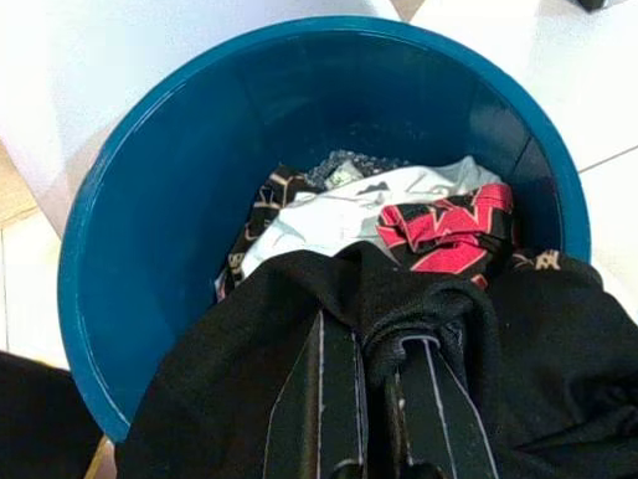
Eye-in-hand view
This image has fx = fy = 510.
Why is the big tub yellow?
It isn't yellow; it's blue.

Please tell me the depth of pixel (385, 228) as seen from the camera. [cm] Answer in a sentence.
Seen from the camera, pixel (385, 228) lies at a depth of 37.4 cm.

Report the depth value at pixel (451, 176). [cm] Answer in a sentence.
The distance from the camera to pixel (451, 176) comes out to 38.9 cm.

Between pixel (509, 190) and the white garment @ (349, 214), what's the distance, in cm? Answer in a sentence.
The white garment @ (349, 214) lies at a distance from pixel (509, 190) of about 12.2 cm.

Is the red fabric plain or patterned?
Patterned, with black

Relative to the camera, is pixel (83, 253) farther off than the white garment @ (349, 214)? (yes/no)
no

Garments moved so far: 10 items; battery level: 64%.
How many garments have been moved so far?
So far, 10 garments have been moved.

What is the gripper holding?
It is holding a piece of black fabric.

